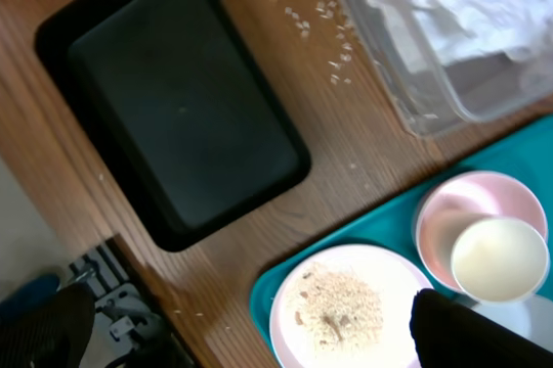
1. Were the white cup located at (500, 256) moved across to the gripper's other side, would it appear right of the gripper in the image?
No.
2. If I flick the pink bowl located at (479, 194) sideways toward whichever left-or-right border of the image is farthest, does it go left or right?
Left.
3. With the gripper at the image centre, which of its sides is more likely to bump the white cup, right or left?
Right.
